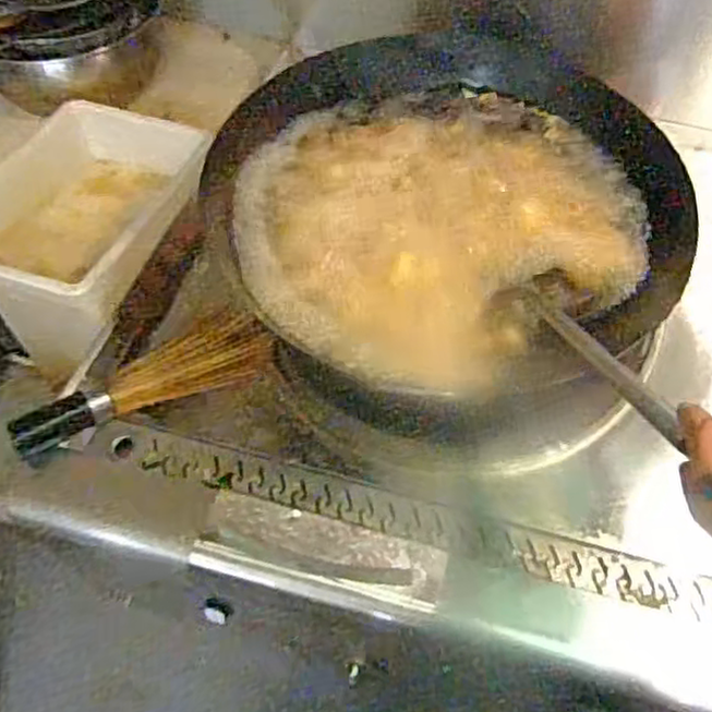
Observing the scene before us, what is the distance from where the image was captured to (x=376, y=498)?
85.2 centimetres

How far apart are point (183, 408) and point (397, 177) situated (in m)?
0.353

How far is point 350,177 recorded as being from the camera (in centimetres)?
84.8

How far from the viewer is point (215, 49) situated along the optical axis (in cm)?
130.5

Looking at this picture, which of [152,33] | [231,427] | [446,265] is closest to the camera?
[446,265]

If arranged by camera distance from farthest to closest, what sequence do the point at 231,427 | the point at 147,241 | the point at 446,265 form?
the point at 147,241
the point at 231,427
the point at 446,265

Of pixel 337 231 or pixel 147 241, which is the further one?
pixel 147 241

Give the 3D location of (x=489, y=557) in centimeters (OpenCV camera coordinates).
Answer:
(14.6, 21.1, 81.6)

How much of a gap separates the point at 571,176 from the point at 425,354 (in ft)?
1.007

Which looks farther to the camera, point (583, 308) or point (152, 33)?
point (152, 33)

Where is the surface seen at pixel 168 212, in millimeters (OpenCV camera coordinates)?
(-240, -193, 993)

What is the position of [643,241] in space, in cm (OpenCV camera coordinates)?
(33.4, -13.2, 80.8)

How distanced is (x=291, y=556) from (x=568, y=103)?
63.2 centimetres

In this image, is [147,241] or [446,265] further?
[147,241]

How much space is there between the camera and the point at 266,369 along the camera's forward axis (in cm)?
88.6

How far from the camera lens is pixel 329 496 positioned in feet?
2.800

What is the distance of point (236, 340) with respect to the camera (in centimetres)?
88.8

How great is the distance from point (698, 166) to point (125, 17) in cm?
96.5

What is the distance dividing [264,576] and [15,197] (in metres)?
0.621

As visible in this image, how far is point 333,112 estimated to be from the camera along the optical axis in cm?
91.1

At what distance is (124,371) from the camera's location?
0.881m

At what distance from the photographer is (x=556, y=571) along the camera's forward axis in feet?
2.611

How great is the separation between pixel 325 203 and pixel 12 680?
3.518 feet
